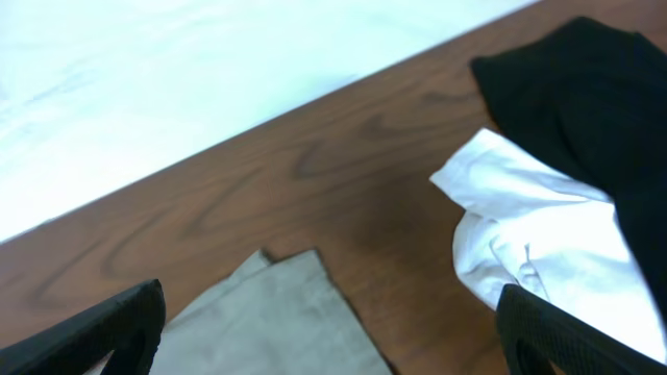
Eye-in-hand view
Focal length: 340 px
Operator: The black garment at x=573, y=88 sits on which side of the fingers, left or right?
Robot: right
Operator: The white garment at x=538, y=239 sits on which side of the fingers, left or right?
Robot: right
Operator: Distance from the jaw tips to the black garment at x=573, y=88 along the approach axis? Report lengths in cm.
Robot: 25.7
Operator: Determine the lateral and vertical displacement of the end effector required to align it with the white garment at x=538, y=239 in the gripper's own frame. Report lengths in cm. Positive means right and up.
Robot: (15.8, -7.2)
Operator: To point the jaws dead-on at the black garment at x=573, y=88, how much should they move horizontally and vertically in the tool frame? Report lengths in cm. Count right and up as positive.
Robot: (22.9, 2.4)
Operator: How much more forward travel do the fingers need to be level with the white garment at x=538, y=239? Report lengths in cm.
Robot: 14.5
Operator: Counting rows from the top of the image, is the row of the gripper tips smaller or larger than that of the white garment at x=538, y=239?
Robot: larger
